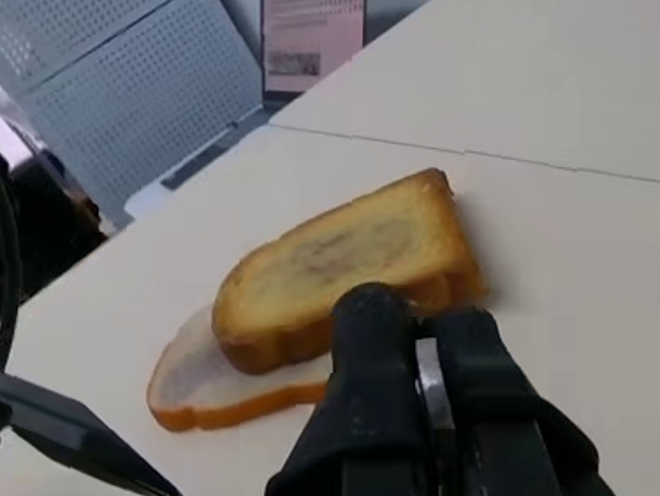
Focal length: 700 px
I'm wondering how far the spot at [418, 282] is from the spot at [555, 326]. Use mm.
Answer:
62 mm
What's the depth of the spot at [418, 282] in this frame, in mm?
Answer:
310 mm
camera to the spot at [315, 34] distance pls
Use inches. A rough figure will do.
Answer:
43 in
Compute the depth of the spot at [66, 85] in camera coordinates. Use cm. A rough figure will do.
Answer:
142 cm
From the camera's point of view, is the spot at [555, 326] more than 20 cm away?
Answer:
yes
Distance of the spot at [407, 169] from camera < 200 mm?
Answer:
no
